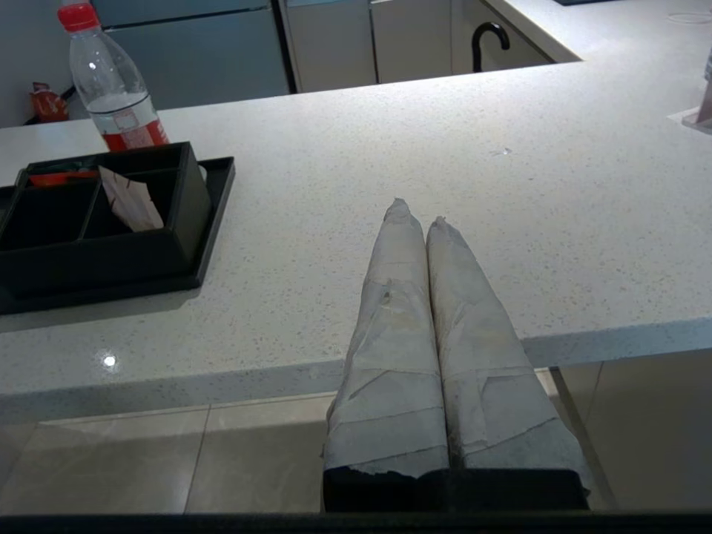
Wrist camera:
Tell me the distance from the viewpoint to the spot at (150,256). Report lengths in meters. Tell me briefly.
0.422 meters or so.
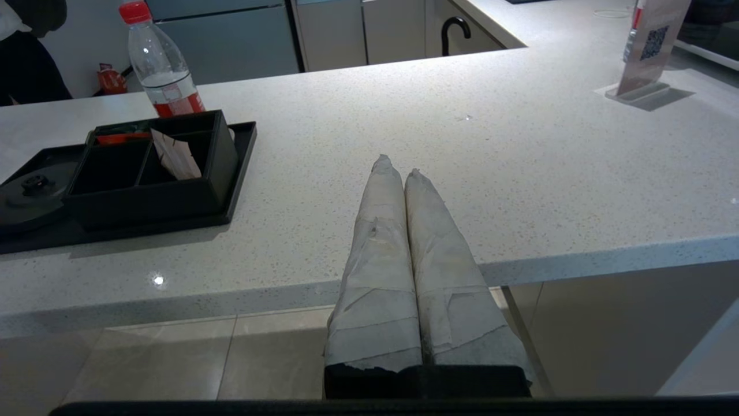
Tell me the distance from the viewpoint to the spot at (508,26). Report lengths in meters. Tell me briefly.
0.869 meters or so.
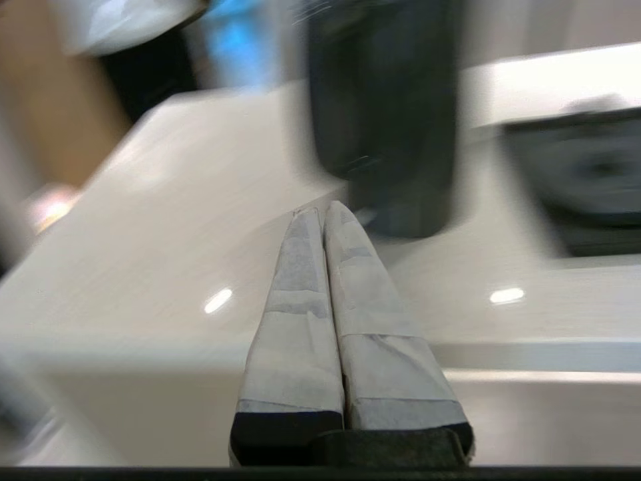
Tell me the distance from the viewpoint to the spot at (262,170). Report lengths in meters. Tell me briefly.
0.576 meters or so.
